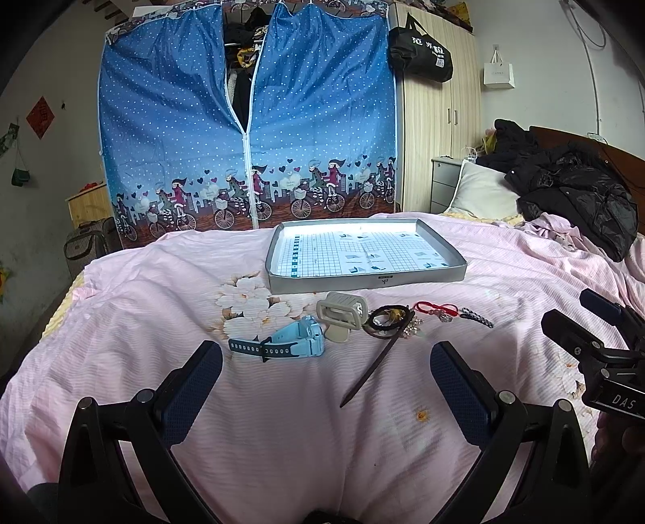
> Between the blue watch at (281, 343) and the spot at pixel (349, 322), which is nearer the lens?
The blue watch at (281, 343)
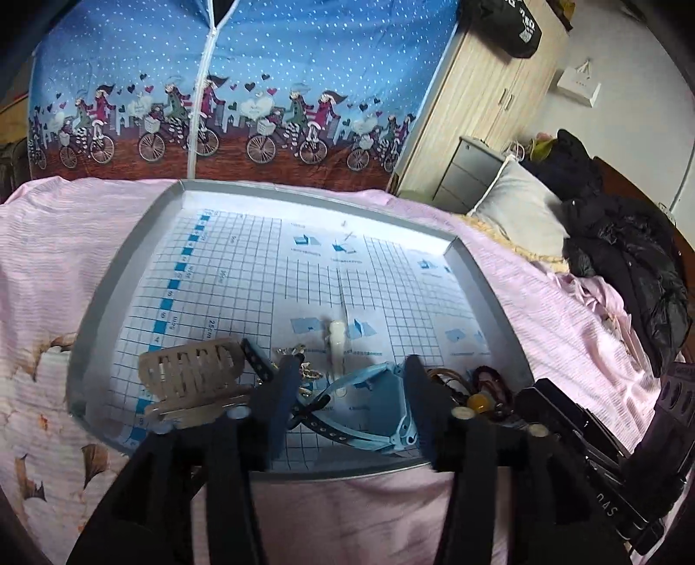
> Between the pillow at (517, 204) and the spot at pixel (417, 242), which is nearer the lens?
The spot at pixel (417, 242)
